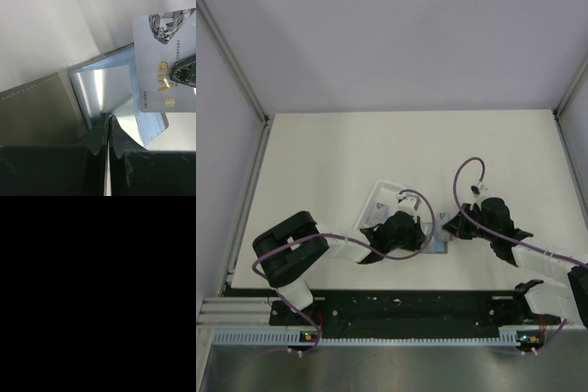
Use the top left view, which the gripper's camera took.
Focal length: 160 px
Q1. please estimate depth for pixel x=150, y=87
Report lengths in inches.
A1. Its depth is about 5.1 inches.

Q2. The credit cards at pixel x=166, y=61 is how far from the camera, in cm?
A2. About 11.8 centimetres from the camera.

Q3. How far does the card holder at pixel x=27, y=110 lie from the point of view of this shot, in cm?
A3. The card holder at pixel x=27, y=110 sits about 12.7 centimetres away.

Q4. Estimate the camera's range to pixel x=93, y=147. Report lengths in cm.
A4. It's 7.5 centimetres away.

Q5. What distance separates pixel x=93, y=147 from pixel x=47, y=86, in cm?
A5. The distance is about 7.8 centimetres.

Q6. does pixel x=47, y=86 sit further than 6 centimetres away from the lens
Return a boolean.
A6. true

